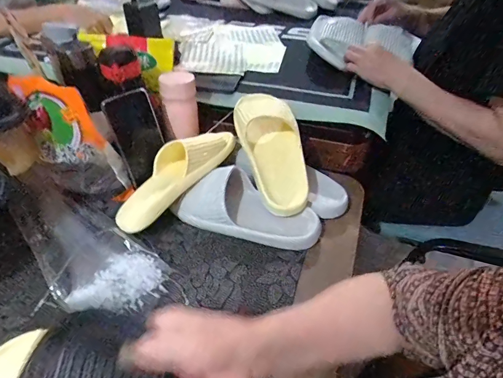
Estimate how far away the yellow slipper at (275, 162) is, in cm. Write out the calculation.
Opposite edges: (254, 93), (294, 215)
True span across the line of sight ≈ 21.0 cm
Apparent span = √((294 − 254)² + (215 − 93)²) = 128 px
Focal length ≈ 350 px
Distance = focal length × true span / apparent span = 350 × 21.0 / 128 = 57.4 cm
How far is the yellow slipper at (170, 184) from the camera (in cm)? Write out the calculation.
Opposite edges: (119, 227), (229, 132)
True span across the line of sight ≈ 23.9 cm
Apparent span = √((229 − 119)² + (227 − 132)²) = 145 px
Distance = focal length × true span / apparent span = 350 × 23.9 / 145 = 57.7 cm
